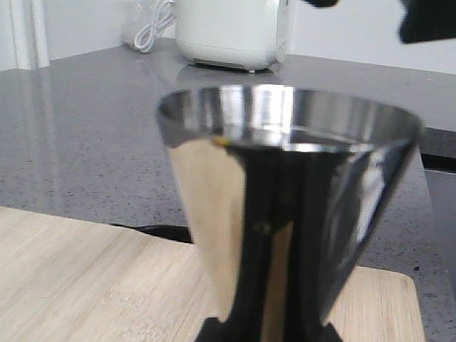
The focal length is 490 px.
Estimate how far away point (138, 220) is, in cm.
36.3
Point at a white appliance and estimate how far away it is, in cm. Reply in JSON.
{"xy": [241, 34], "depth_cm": 89.2}
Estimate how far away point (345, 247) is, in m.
0.081
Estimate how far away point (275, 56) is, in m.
0.941
